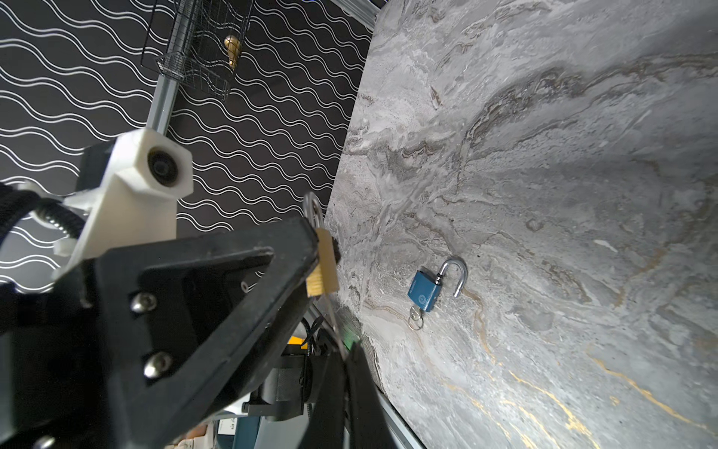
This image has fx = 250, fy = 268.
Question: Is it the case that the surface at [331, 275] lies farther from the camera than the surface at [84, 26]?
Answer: No.

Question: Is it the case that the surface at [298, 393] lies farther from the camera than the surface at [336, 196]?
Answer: No.

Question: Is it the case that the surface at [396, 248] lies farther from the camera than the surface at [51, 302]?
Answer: Yes.

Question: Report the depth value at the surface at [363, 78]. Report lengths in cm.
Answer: 63.3

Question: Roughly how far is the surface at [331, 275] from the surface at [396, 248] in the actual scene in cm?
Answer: 30.0

